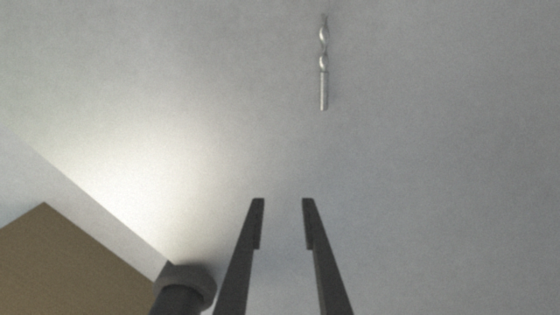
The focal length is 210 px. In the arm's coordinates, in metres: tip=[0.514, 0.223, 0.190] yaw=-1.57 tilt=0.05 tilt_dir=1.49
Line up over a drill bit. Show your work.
Drill bit: at (324, 64)
Where the gripper would land: (288, 128)
Gap right in the picture ≈ 0.028 m
Gap up in the picture ≈ 0.056 m
Picture right, in the arm's axes = (cos(yaw), sin(yaw)) = (cos(-1.57), sin(-1.57)) = (0.001, -1.000)
Picture up, in the arm's axes = (-sin(yaw), cos(yaw)) = (1.000, 0.001)
Move = gap right × picture right + gap up × picture up = 0.028 × (0.001, -1.000) + 0.056 × (1.000, 0.001) = (0.056, -0.028) m
New position = tip + move = (0.514, 0.223) + (0.056, -0.028) = (0.570, 0.195) m
Distance to move = √(0.056² + (-0.028)²) = 0.063 m
Lined up already (within 0.02 m)? 0.063 ≥ 0.02, so no
